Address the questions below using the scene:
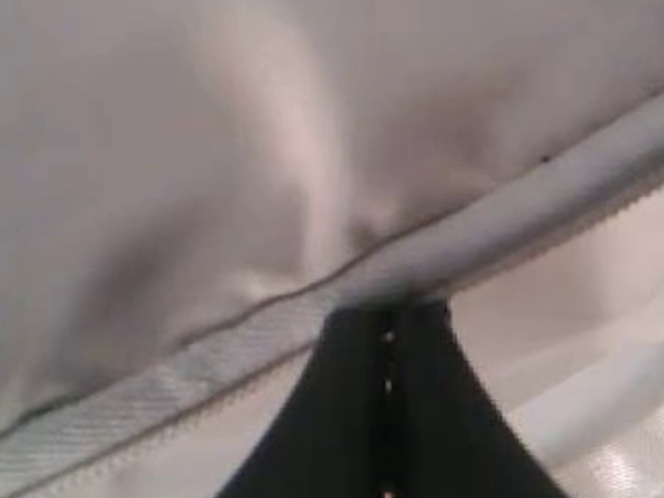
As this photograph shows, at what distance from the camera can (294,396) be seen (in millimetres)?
97

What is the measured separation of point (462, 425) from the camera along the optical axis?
0.091 metres

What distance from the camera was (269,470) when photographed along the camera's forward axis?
85 mm

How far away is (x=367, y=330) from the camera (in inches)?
4.35

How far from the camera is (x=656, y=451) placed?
26.6cm
